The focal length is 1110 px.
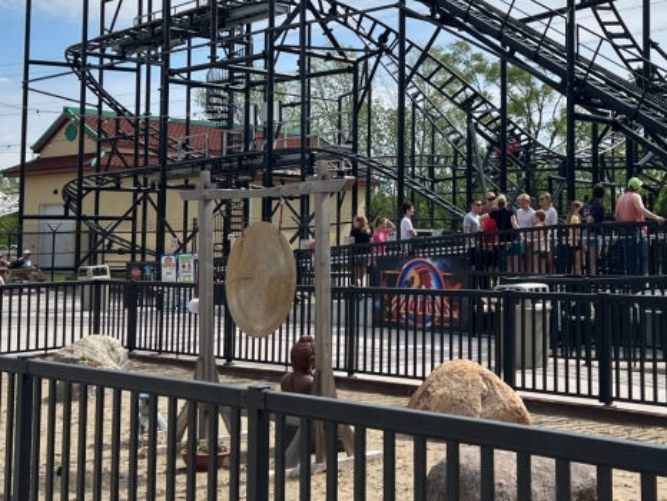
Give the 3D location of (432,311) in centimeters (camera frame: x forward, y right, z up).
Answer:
(1203, 108, -65)

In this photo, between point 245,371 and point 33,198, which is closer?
point 245,371

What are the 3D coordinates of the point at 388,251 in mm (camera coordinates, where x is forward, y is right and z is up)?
(19580, 975, -7)

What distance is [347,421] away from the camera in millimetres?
3888

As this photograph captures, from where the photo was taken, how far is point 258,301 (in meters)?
9.79

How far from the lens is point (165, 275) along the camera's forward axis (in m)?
25.6

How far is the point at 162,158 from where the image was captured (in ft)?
107

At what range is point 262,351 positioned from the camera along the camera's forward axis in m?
14.8

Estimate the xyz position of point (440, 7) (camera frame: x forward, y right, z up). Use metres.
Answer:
(28.25, 2.74, 6.29)

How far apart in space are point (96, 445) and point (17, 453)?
0.44m

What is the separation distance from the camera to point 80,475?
206 inches

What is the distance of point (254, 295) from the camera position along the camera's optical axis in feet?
32.2

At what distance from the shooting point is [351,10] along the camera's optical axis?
33.1 m

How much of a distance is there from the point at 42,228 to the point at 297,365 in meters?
42.3

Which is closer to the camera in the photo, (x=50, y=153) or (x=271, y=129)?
(x=271, y=129)

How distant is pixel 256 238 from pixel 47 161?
152ft

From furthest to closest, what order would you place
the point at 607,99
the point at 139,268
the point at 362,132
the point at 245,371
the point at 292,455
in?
the point at 362,132, the point at 139,268, the point at 607,99, the point at 245,371, the point at 292,455

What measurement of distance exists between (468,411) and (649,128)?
16104mm

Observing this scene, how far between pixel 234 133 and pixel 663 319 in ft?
111

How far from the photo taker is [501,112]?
2837 cm

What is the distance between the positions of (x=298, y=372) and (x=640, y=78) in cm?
1706

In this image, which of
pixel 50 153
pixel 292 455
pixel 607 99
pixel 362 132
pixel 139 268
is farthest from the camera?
pixel 362 132
